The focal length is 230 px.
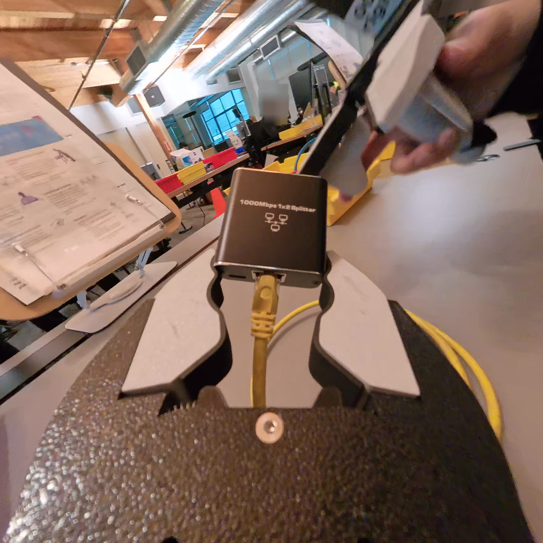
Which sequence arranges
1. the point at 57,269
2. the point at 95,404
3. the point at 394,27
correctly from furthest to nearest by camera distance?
the point at 57,269 > the point at 394,27 > the point at 95,404

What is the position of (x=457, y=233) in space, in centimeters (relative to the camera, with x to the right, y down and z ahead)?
(23.5, -4.8, 28.8)

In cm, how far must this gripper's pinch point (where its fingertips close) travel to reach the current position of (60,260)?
39.7

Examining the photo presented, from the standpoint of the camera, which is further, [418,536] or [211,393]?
[211,393]

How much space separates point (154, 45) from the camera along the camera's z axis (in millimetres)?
3988

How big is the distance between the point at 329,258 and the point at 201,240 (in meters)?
0.585

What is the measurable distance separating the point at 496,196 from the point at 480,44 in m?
0.263

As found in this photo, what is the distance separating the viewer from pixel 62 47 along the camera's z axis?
3.919 metres

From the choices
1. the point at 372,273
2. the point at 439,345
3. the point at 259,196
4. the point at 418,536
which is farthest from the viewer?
the point at 372,273

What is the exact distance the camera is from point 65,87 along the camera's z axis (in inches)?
190.93

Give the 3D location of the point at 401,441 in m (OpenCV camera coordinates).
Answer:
(0.027, 0.035, 0.047)

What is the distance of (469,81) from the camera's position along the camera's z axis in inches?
6.25

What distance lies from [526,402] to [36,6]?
5.365 meters

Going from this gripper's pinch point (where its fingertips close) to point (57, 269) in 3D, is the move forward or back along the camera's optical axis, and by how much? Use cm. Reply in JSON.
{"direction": "forward", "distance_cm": 20.9}

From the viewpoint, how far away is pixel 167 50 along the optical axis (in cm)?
402.0

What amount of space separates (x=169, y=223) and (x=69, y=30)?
6262 millimetres

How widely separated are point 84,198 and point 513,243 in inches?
24.88

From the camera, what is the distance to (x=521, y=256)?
0.745 feet

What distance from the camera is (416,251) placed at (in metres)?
0.288

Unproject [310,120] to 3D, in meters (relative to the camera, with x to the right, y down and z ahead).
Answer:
(0.573, -2.207, 3.332)

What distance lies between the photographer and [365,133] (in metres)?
0.191

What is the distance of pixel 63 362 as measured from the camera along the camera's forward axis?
373 mm

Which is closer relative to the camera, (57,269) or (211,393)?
(211,393)

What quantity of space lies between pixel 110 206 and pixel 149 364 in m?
0.484

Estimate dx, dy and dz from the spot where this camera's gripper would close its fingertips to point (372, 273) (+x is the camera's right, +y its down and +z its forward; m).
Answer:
(0.126, 0.014, 0.140)

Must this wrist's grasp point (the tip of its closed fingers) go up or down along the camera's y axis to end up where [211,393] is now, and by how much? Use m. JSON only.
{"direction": "down", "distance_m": 0.042}

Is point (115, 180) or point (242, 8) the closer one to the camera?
point (115, 180)
